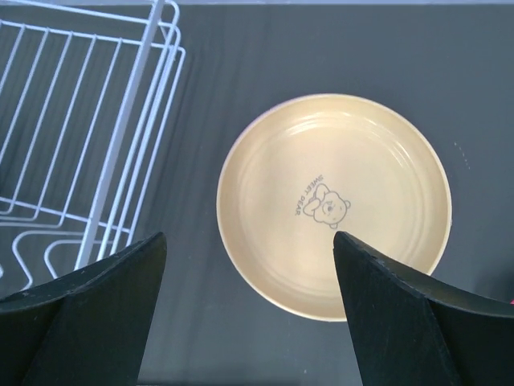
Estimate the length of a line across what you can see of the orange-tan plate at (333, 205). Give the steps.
Physical span ≈ 19.7 cm
Opposite edges: (229, 257), (431, 147)
Span in the image = √((431 − 229)² + (257 − 147)²) = 230 px
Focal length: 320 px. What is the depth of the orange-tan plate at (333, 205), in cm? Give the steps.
Distance from the camera = focal length × physical span ÷ span in the image = 320 × 19.7 ÷ 230 = 27.4 cm
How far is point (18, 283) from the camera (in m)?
0.322
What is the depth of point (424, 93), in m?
0.308
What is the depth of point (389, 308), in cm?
8.9
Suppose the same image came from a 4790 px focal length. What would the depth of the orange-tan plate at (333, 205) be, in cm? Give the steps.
Distance from the camera = focal length × physical span ÷ span in the image = 4790 × 19.7 ÷ 230 = 410.3 cm
